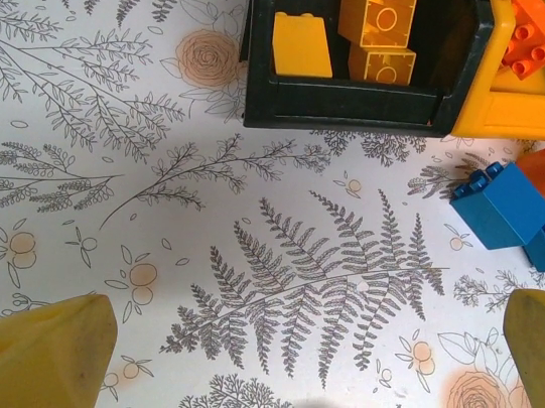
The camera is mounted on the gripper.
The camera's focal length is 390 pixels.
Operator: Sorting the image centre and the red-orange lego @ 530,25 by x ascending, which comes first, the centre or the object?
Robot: the centre
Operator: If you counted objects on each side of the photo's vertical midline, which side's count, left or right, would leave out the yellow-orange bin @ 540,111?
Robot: left
